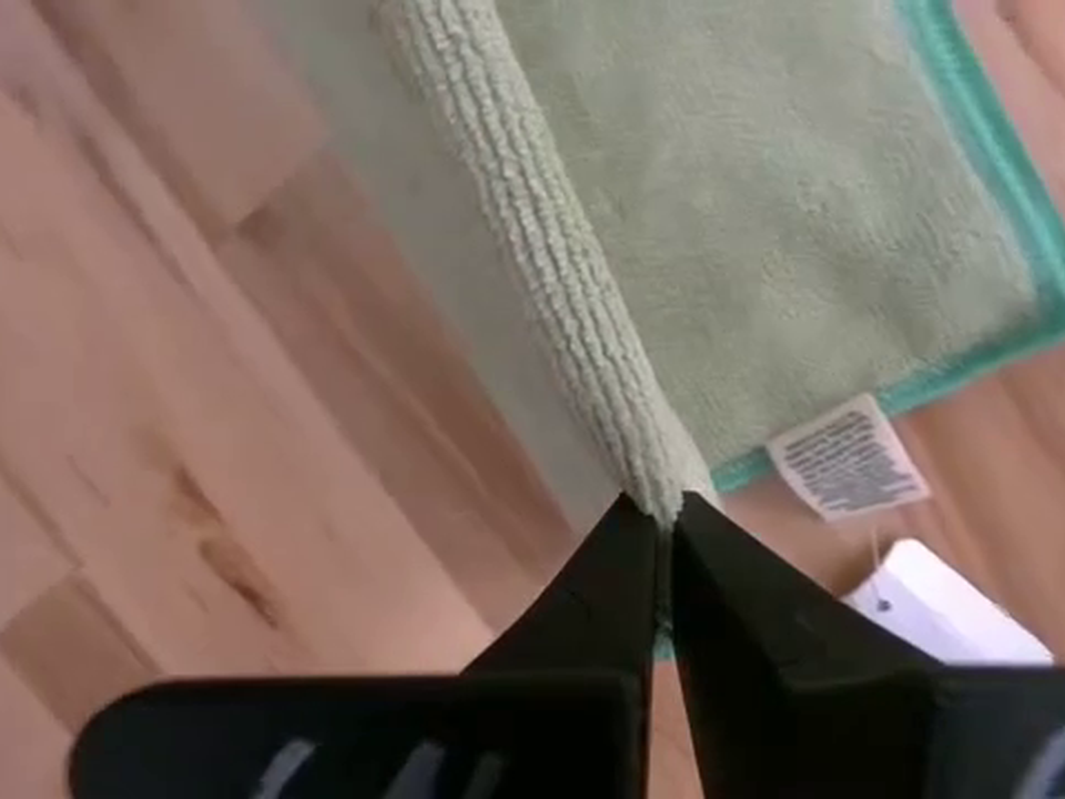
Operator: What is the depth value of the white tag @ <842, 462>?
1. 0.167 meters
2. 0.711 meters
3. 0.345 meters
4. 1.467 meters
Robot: 1.
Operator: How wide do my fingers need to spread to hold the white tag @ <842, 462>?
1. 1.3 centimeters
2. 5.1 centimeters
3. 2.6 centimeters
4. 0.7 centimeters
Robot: 3.
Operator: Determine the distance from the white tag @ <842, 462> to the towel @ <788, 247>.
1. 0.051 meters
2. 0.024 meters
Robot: 1.
